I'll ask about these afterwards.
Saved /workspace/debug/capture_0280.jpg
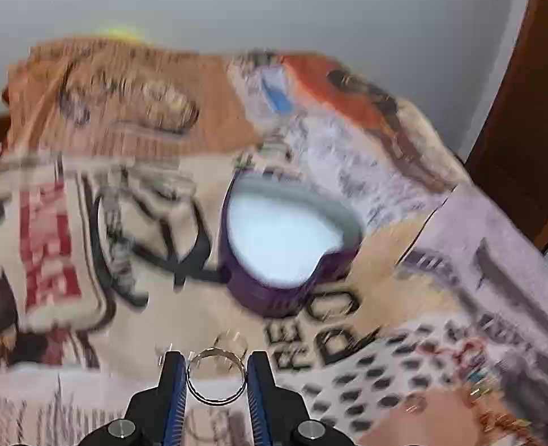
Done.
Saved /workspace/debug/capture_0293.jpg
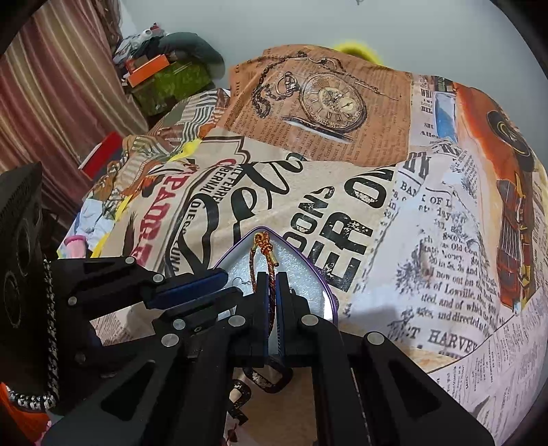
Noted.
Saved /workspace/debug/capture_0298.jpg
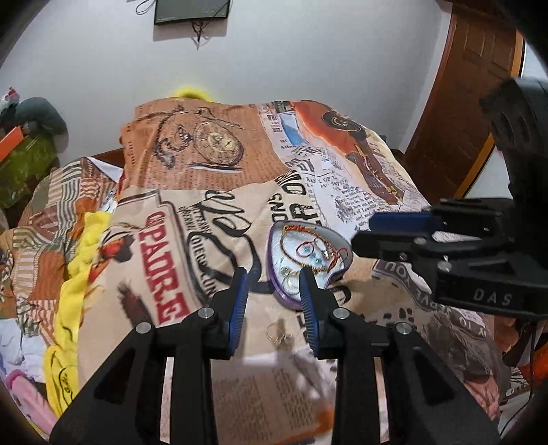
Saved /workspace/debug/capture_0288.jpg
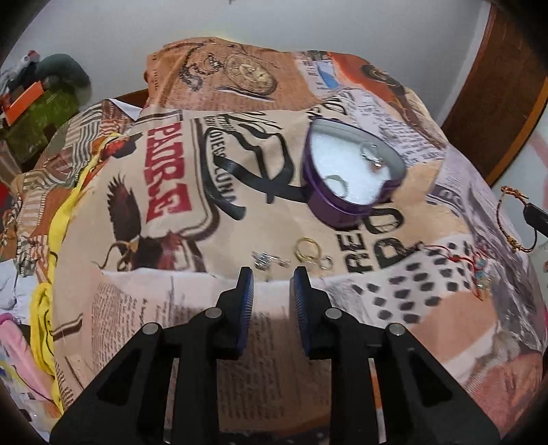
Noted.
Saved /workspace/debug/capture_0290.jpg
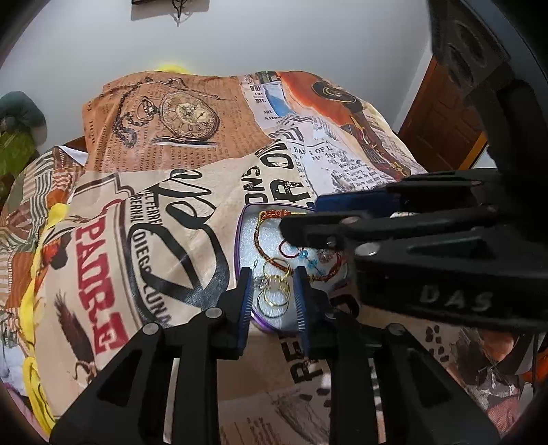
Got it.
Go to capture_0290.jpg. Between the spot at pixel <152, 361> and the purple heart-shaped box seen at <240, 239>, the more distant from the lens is the purple heart-shaped box seen at <240, 239>.
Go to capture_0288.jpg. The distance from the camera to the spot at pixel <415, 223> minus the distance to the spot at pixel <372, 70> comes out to -0.34 m.
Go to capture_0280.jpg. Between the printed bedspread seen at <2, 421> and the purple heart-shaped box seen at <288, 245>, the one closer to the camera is the printed bedspread.
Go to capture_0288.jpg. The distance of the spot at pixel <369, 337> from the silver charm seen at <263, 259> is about 0.09 m.
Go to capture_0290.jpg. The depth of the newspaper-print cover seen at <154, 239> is 0.15 m.
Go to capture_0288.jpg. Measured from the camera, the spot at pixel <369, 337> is 0.06 m away.
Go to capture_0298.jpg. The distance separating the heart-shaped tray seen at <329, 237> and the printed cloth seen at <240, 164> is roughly 0.31 m.
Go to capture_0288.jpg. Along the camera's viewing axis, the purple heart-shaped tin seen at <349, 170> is 0.16 m out.
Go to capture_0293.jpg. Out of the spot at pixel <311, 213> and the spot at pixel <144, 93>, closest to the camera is the spot at pixel <311, 213>.
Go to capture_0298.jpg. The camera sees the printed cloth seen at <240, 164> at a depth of 0.47 m.
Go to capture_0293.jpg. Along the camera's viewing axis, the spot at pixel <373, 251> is 0.15 m out.
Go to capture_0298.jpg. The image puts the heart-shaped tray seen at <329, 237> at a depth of 0.24 m.
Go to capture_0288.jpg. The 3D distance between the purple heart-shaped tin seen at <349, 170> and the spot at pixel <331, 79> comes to 0.51 m.
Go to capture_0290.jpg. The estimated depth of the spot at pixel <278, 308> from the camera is 0.13 m.
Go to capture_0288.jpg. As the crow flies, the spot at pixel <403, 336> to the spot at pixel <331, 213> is 0.11 m.
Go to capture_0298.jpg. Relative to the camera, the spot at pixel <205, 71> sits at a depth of 0.95 m.
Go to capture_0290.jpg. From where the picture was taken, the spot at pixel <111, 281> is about 0.12 m away.
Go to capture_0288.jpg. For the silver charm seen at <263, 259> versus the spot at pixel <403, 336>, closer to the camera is the spot at pixel <403, 336>.
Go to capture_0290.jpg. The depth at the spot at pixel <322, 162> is 0.27 m.
